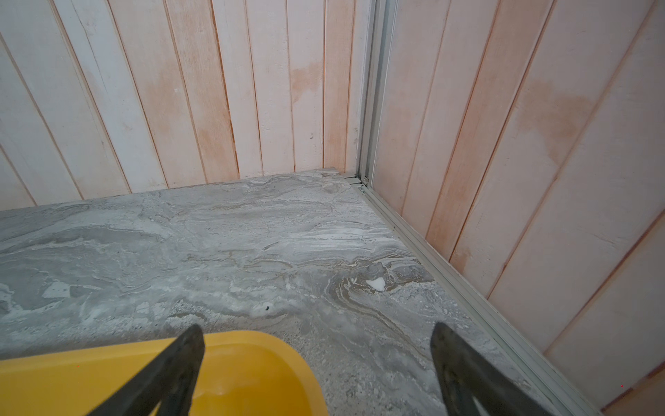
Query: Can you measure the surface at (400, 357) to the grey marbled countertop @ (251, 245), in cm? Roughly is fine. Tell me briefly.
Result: Close to 22cm.
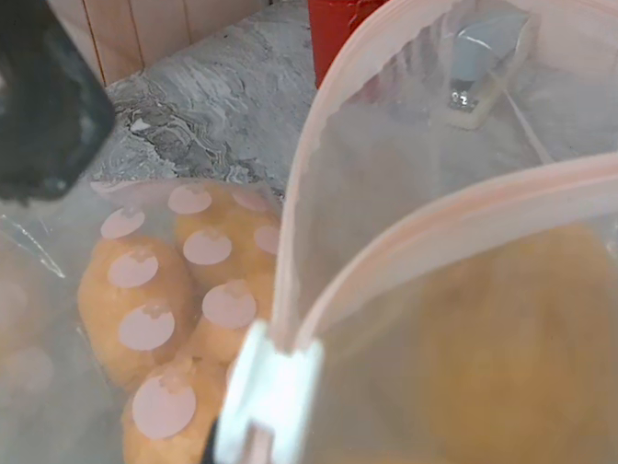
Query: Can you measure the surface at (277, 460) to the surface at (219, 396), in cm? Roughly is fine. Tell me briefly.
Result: Close to 19cm.
